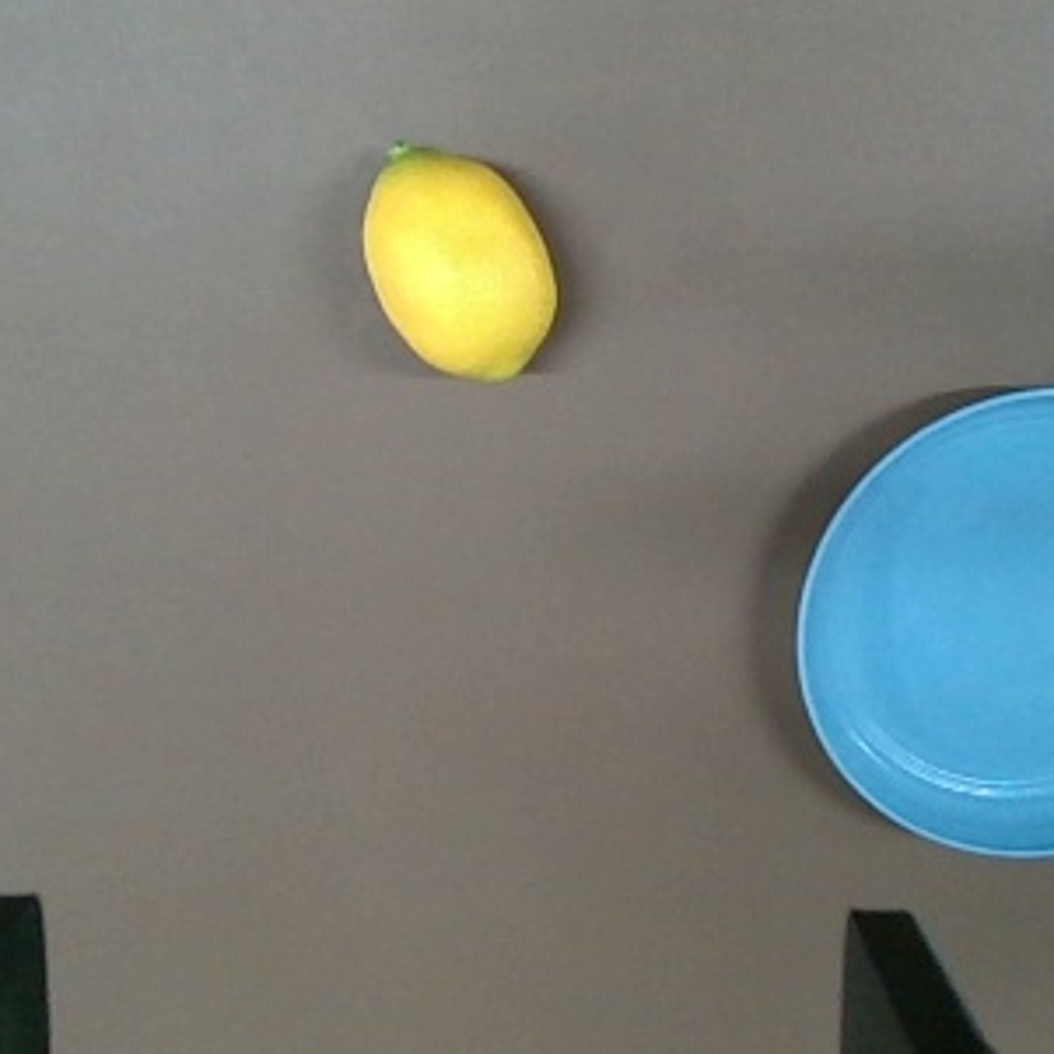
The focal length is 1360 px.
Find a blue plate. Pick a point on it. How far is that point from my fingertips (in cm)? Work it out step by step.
Where the fingertips would meet: at (447, 976), depth ≈ 16.4 cm
Blue plate: at (1045, 618), depth ≈ 55.6 cm
Ahead = object depth - fingertip depth = 55.6 - 16.4 = 39.2 cm
Right of the fingertips ≈ 22.1 cm
Down from the fingertips ≈ 0.1 cm
Total distance = sqrt(ahead^2 + right^2 + down^2) = sqrt(39.2^2 + 22.1^2 + 0.1^2) = 45.0 cm
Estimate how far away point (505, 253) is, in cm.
47.7
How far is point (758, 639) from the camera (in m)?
0.565
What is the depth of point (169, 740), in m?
0.578
